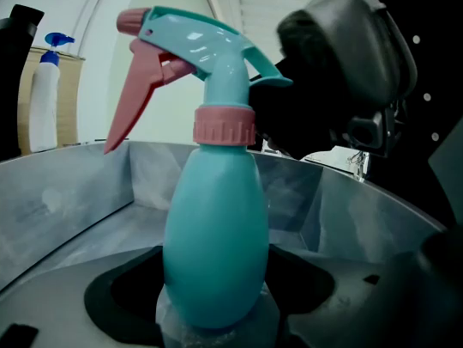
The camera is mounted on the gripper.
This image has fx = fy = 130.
What's the overall length of the pink collar? Measure in centimetres. Just the number.
=> 3.1
Find the distance between the teal spray bottle and the camera. Measure in centimetres. Just the number.
=> 5.6
How far away does the pink collar sit from the point where this was shot? Measure in centimetres. Just the number.
=> 5.7
